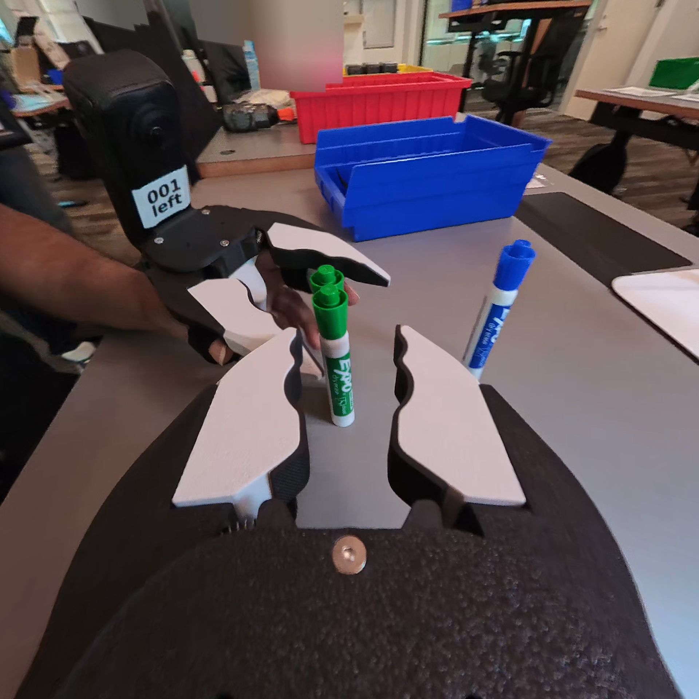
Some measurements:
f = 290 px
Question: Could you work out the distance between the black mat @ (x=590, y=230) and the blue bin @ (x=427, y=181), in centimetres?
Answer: 25.7 cm

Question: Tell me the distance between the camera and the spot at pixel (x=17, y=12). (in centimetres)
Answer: 340.2 cm

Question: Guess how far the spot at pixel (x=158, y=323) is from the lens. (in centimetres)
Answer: 25.7 cm

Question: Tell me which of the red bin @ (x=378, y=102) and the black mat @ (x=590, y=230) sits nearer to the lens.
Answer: the black mat

